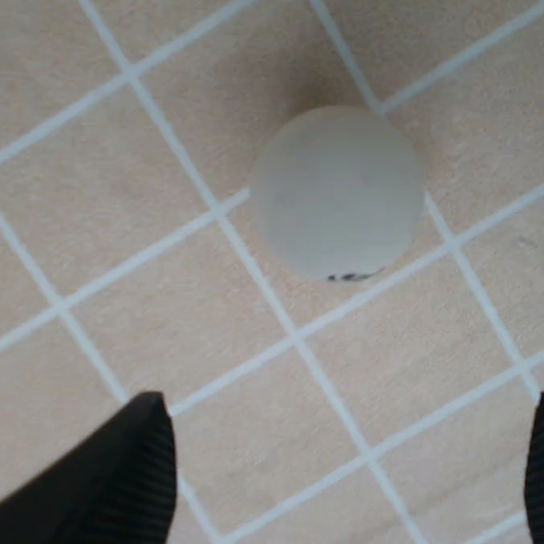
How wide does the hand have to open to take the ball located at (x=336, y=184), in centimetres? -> 4 centimetres
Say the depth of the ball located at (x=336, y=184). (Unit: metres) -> 0.15 metres, roughly.
